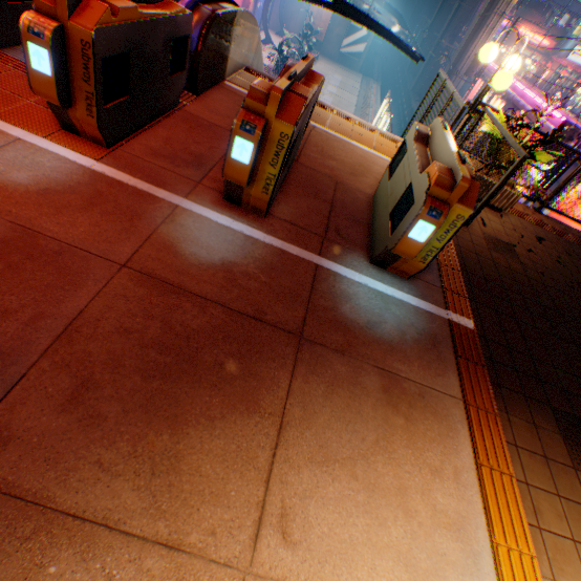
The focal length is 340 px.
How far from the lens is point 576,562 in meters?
2.22

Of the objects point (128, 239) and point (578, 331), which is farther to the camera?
point (578, 331)

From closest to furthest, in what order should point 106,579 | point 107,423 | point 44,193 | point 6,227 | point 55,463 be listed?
point 106,579
point 55,463
point 107,423
point 6,227
point 44,193

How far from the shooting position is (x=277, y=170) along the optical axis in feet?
10.3

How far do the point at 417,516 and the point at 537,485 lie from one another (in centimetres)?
120

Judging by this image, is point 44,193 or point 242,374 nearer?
point 242,374

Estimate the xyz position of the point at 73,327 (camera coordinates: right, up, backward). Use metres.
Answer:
(-1.38, -0.24, -2.13)

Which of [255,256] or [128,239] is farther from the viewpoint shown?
[255,256]

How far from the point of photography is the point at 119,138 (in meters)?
3.59

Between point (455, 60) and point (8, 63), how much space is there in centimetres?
3942

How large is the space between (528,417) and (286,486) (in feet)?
7.93

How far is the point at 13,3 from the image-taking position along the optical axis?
13.3ft

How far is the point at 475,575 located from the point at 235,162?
11.2ft

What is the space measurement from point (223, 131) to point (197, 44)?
3.99 feet

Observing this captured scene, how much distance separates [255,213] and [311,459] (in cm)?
252

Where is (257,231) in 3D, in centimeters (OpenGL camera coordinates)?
(-34, 60, -346)

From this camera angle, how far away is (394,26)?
68.8ft

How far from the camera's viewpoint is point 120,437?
181 centimetres

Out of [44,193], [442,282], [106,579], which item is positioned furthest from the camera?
[442,282]

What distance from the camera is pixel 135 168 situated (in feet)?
11.4

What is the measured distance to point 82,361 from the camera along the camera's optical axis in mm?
2012

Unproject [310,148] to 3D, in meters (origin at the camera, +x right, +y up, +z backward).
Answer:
(0.32, 2.24, -5.38)

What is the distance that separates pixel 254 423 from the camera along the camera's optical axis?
211 cm
